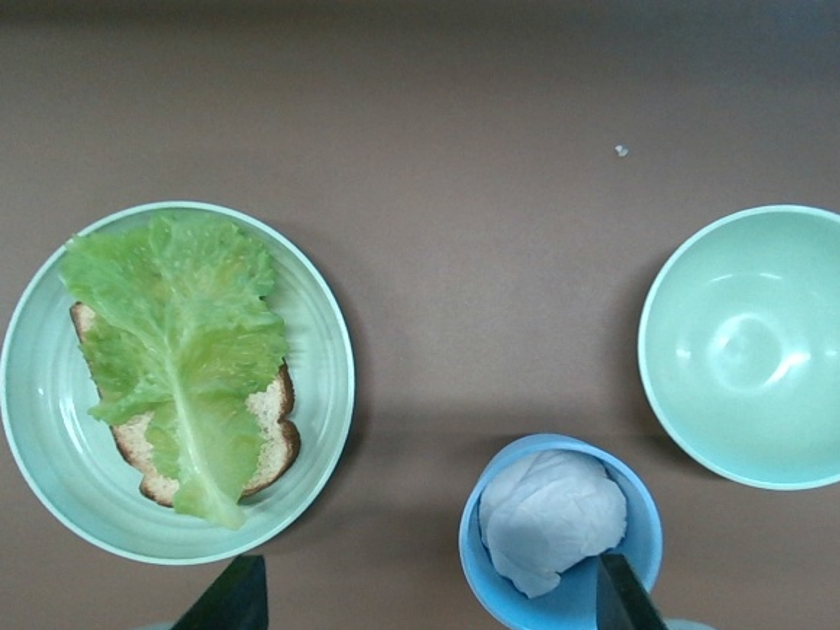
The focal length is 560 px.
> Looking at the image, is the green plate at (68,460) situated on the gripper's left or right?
left
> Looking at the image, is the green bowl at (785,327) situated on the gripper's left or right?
right
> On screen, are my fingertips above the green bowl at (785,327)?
no
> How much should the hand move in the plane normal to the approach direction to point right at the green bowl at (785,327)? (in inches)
right: 7.1, up: 2.5
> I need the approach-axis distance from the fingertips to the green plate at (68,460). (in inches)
6.0
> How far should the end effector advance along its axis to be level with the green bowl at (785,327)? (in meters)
0.142
